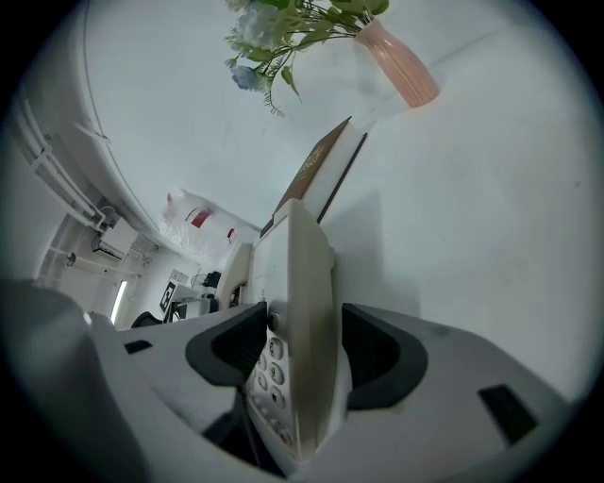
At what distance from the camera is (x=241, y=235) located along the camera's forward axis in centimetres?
84.0

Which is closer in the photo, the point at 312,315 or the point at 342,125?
the point at 312,315

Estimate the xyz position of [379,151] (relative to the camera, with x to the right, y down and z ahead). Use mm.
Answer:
(109, -119, 166)

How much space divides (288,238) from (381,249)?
0.255 feet

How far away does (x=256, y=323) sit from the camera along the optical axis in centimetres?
8.8

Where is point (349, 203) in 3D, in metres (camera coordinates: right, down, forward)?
(0.061, -0.043, 0.174)

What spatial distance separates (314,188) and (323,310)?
0.541 feet

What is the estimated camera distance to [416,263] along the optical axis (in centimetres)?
8.0

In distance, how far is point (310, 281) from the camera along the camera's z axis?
101 millimetres

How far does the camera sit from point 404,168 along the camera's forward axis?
120 mm

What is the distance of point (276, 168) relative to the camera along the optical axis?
47.6cm

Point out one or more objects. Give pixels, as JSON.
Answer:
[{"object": "pink vase", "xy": [402, 66]}]

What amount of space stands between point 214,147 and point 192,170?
0.243 meters

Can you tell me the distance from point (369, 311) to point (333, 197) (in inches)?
6.75

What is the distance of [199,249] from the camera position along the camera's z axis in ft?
2.515

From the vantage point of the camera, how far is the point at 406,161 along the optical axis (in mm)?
121

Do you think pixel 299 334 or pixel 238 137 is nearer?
pixel 299 334

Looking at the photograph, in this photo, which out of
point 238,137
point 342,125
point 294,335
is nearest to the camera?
point 294,335
